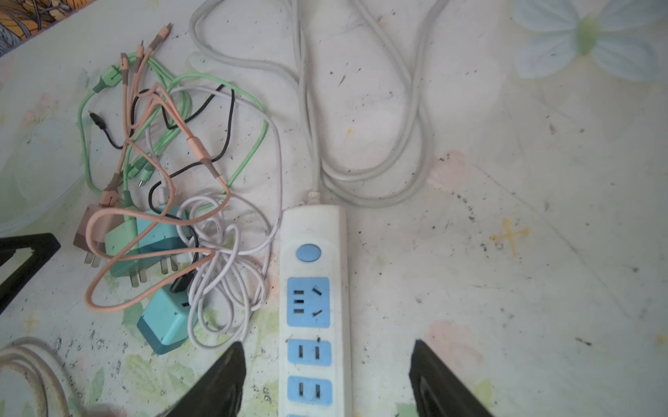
* **the power strip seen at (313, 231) camera range (centimeters):** 18.1
* **jaw tip to the two-slot socket distance (centimeters):** 8.6
* **hand lateral shift for the power strip (centimeters):** 0.9 left
